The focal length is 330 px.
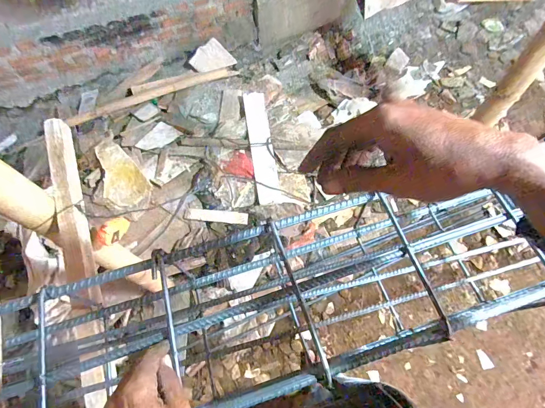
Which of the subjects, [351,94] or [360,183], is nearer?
[360,183]

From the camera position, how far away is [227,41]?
1.846 meters

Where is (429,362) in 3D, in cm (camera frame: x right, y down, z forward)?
(54.7, 55.6, 115.7)

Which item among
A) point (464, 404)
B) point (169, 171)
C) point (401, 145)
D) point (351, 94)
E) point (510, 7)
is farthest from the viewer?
point (510, 7)

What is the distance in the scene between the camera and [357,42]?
1876 mm

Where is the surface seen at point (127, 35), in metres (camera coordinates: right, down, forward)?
(-0.742, -0.865, 1.697)

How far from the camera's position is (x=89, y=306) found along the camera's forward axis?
554 millimetres

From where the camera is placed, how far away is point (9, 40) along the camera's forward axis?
1.557 m

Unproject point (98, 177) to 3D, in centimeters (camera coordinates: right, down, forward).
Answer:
(-72.9, -11.3, 139.2)

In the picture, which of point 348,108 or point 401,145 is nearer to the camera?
point 401,145

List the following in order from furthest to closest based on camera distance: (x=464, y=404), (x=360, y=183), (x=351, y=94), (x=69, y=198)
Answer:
1. (x=351, y=94)
2. (x=464, y=404)
3. (x=69, y=198)
4. (x=360, y=183)

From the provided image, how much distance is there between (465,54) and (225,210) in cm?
152.8

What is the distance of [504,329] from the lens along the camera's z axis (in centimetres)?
117.0

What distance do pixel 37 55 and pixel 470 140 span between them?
2.003 meters

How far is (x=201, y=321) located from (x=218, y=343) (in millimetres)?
107

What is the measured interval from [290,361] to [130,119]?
132.4cm

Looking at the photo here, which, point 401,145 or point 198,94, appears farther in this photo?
point 198,94

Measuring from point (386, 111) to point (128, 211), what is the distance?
4.145 ft

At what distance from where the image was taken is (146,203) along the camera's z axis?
1.349m

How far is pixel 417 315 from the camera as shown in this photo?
121.8cm

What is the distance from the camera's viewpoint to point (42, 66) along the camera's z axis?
1637 millimetres

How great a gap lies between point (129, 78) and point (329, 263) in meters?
1.403

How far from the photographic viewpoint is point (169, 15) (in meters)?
1.710
